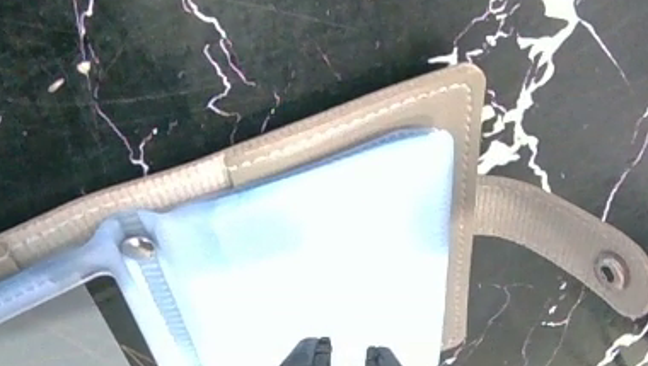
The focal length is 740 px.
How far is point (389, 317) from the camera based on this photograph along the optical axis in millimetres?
197

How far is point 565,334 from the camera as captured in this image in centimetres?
28.9

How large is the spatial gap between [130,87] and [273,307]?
0.067m

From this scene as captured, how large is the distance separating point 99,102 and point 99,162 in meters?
0.013

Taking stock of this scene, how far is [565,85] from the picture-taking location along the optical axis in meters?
0.187

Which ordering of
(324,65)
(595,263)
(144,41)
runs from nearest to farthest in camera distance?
(144,41) < (324,65) < (595,263)

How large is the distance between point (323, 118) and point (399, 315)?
0.237 feet

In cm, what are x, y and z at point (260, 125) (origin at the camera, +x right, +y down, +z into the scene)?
(-1.3, -1.1, 15.0)

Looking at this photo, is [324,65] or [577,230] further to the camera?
[577,230]

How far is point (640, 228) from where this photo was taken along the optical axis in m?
0.258

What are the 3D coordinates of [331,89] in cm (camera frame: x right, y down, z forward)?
(0.2, -1.9, 15.2)

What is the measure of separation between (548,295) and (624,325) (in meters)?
0.078

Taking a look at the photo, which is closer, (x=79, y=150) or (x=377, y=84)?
(x=79, y=150)

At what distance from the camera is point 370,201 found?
0.164 meters

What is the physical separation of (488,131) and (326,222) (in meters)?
0.050

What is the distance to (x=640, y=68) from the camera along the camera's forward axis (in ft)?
0.642

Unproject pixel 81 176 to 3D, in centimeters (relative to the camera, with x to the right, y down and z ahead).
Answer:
(-4.4, -0.1, 13.8)

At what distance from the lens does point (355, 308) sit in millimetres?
189

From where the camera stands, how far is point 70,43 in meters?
0.122

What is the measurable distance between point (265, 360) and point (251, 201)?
5.7 centimetres

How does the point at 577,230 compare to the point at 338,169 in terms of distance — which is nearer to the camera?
the point at 338,169

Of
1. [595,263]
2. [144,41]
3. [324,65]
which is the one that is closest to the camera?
[144,41]

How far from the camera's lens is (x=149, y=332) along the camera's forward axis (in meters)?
0.162
